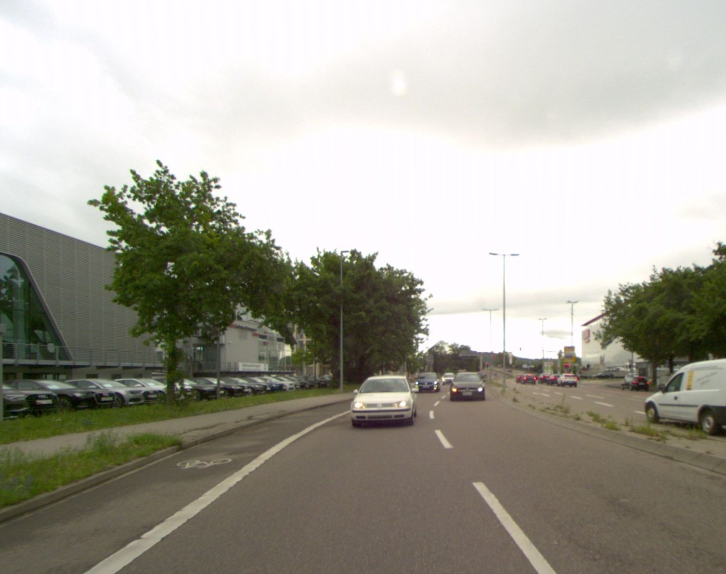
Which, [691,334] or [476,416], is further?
[691,334]

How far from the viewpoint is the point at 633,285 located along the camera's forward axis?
180 feet

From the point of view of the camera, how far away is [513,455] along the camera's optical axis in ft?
26.5

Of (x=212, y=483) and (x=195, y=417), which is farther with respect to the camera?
(x=195, y=417)

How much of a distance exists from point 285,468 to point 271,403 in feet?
49.5

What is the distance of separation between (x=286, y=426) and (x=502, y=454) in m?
8.34

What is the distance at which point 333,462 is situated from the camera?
866 cm

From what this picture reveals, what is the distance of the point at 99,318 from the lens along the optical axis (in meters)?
41.4

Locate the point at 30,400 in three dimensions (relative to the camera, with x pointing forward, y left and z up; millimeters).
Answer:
(16125, 9902, -3624)

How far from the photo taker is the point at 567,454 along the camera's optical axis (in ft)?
25.9

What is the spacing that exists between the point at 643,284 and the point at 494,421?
164 feet

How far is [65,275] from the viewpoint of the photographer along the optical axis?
128 ft

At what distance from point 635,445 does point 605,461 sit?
3.58 feet

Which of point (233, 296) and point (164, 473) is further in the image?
point (233, 296)

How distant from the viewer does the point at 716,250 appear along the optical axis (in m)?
28.9

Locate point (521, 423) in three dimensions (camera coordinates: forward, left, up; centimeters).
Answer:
(1274, -461, -390)

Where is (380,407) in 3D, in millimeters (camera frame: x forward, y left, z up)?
(12530, -528, -3239)

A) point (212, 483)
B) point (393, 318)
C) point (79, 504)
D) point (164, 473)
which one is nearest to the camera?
point (79, 504)

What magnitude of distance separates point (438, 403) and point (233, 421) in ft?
34.6

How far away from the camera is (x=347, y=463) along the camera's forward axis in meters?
8.43

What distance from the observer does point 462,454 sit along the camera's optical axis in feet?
28.2

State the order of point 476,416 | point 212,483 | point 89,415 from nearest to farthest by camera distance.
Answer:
point 212,483 → point 476,416 → point 89,415

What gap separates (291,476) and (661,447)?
21.0 ft
